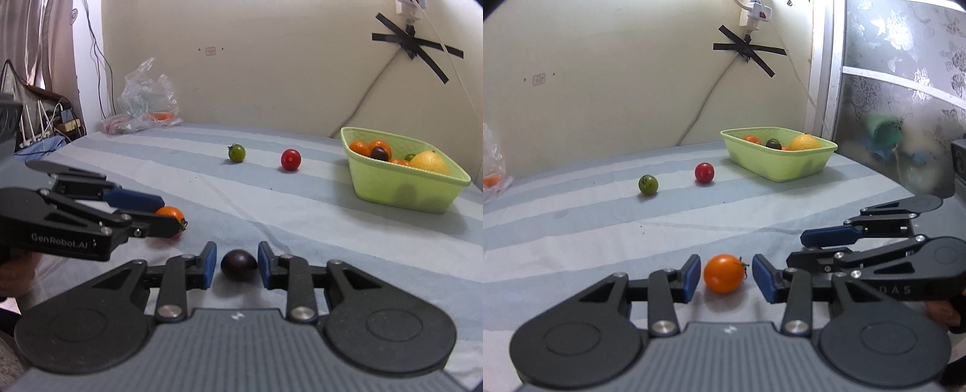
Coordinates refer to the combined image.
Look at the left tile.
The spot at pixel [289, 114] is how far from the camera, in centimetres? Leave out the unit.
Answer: 51.2
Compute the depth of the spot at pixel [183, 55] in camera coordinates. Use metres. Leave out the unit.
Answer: 0.559
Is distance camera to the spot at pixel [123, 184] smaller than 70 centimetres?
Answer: Yes
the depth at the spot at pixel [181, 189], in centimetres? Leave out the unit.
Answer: 27.6
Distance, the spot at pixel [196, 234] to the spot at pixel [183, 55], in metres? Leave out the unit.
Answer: 0.589
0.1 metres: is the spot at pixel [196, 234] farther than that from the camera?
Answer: Yes
